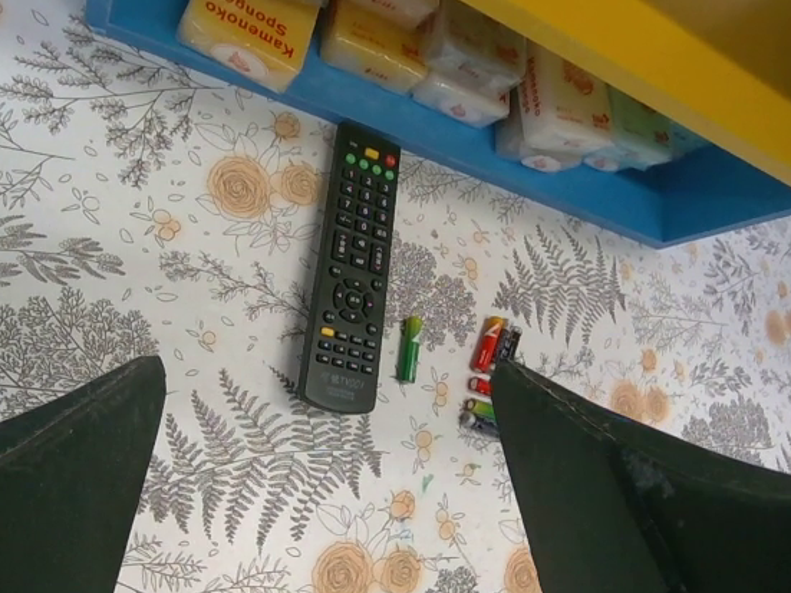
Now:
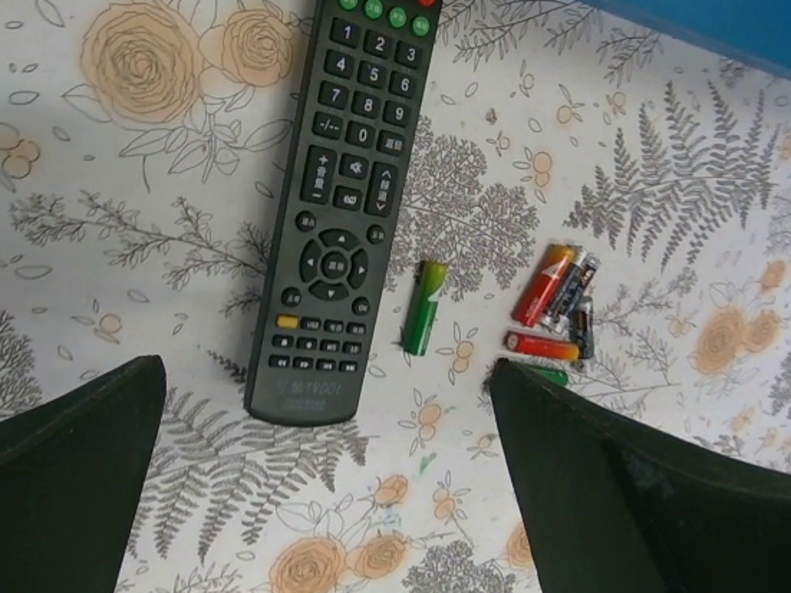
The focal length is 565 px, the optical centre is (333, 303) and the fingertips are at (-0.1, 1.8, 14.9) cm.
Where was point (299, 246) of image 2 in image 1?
[332, 285]
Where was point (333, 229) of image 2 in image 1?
[351, 278]
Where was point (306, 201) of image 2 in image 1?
[334, 260]
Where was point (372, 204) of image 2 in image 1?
[372, 266]
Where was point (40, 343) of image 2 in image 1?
[164, 346]
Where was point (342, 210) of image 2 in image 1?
[355, 267]
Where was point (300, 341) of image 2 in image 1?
[335, 346]
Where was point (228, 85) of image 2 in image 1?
[284, 202]
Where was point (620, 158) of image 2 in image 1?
[519, 267]
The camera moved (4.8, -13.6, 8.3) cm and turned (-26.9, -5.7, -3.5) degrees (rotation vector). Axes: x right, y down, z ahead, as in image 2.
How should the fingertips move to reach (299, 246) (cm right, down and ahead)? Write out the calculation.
In image 1: (332, 285)
Lens distortion: small
Corrected for the turn = (332, 285) rotated by (26.9, 5.7, 3.5) degrees = (404, -6)
Parallax in y = -6 − 246 = -252 px
Pixels from centre = -6 − 303 = -309 px
Depth = (focal length × move down − pixels from centre × move ahead) ÷ parallax = (565 × (-13.6) − (-309) × 8.3) ÷ (-252) = (-7684 − (-2564.7)) ÷ (-252) = -5119.3 ÷ (-252) = 20.3 cm
Right of the camera = (x − centre x) × depth ÷ focal length = (299 − 333) × 20.3 ÷ 565 = -1.2 cm
Down from the camera = (y − centre y) × depth ÷ focal length = (246 − 303) × 20.3 ÷ 565 = -2.0 cm
Offset = (right, down, depth) − fingertips = (-1.2, -2.0, 20.3) − (-0.1, 1.8, 14.9) = (-1.1, -3.8, 5.4) cm
Would the fingertips close on that exact spot? no
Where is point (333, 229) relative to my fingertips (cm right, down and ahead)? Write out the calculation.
In image 1: (351, 278)
Lens distortion: small
Corrected for the turn = (351, 278) rotated by (26.9, 5.7, 3.5) degrees = (426, -14)
Parallax in y = -14 − 229 = -243 px
Pixels from centre = -14 − 303 = -317 px
Depth = (focal length × move down − pixels from centre × move ahead) ÷ parallax = (565 × (-13.6) − (-317) × 8.3) ÷ (-243) = (-7684 − (-2631.1)) ÷ (-243) = -5052.9 ÷ (-243) = 20.8 cm
Right of the camera = (x − centre x) × depth ÷ focal length = (333 − 333) × 20.8 ÷ 565 = 0.0 cm
Down from the camera = (y − centre y) × depth ÷ focal length = (229 − 303) × 20.8 ÷ 565 = -2.7 cm
Offset = (right, down, depth) − fingertips = (0.0, -2.7, 20.8) − (-0.1, 1.8, 14.9) = (0.1, -4.5, 5.9) cm
Would the fingertips close on that exact spot? no
